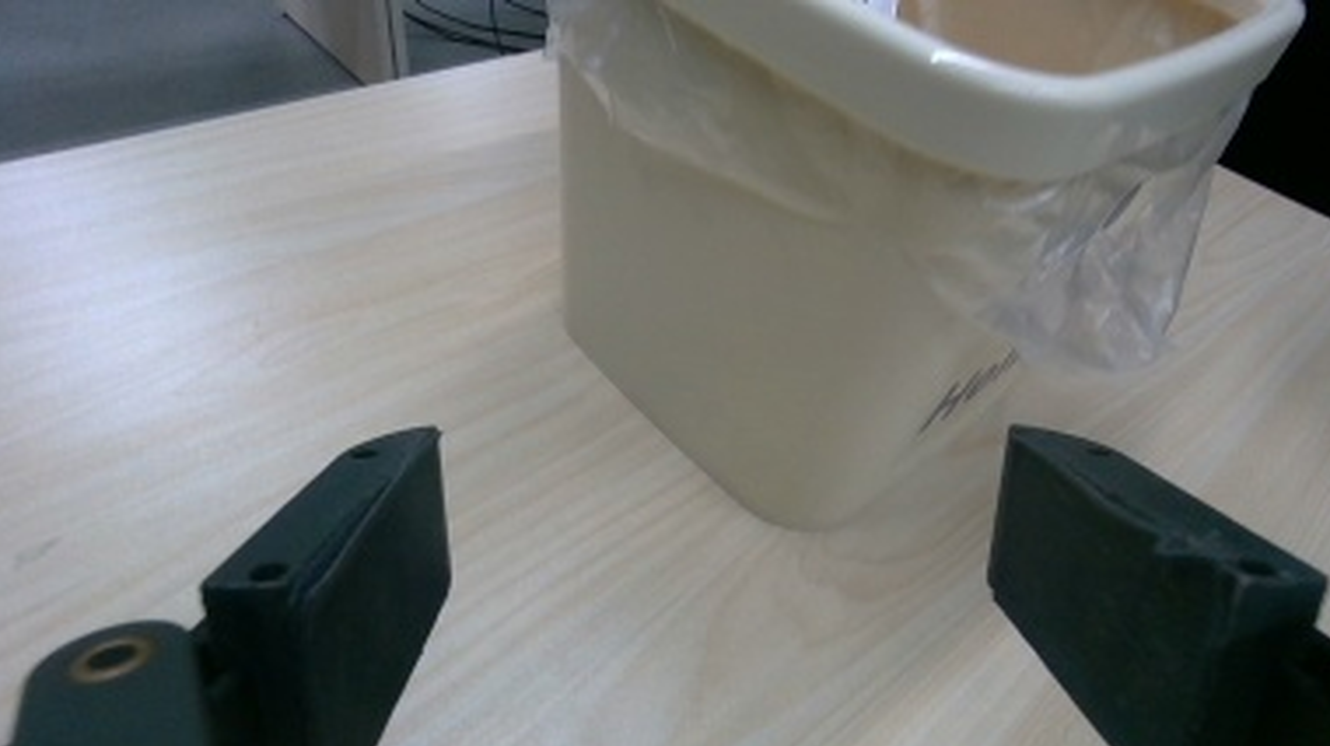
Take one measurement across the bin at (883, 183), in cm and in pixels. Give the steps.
True size ≈ 18.5 cm
Edges: (565, 264), (1184, 264)
Size in the image = 1184 - 565 = 619 px
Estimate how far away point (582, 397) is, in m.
0.272
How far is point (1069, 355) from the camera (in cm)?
18.9
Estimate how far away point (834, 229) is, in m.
0.167
